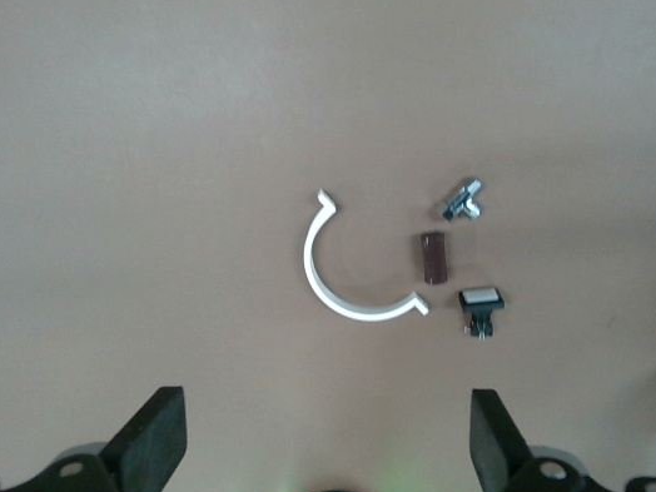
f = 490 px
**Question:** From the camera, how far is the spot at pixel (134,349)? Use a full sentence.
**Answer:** The camera is separated from the spot at pixel (134,349) by 67.2 cm.

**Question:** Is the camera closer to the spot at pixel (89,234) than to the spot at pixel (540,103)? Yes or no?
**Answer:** no

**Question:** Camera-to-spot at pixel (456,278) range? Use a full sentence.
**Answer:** From where the picture was taken, the spot at pixel (456,278) is about 61.0 cm away.

